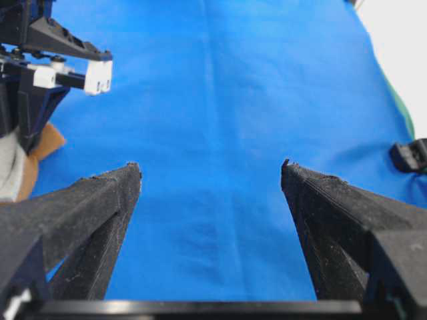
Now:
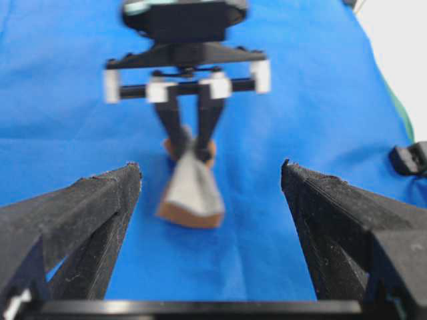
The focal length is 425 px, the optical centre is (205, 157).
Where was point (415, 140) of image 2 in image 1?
[416, 136]
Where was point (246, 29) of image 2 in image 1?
[246, 26]
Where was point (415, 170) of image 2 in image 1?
[416, 167]
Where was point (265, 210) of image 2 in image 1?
[265, 207]
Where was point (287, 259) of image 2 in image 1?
[287, 255]
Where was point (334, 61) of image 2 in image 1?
[334, 58]
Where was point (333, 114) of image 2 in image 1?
[333, 111]
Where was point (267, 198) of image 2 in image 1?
[266, 195]
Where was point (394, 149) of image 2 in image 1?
[394, 145]
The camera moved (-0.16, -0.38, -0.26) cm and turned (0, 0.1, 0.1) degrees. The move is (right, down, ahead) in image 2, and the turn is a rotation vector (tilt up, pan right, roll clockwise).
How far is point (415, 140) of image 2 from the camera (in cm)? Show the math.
Same point in image 1: (416, 136)
Lens distortion: small
Corrected for the turn = (416, 136) rotated by (0, -0.1, -0.1) degrees = (415, 136)
Disparity in y = 136 − 140 = -4 px, too small to triangulate
Depth ≈ 50.3 cm
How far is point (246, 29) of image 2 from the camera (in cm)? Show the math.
Same point in image 1: (246, 26)
Lens distortion: small
Corrected for the turn = (246, 26) rotated by (0, -0.1, -0.1) degrees = (245, 26)
Disparity in y = 26 − 29 = -3 px, too small to triangulate
Depth ≈ 59.8 cm
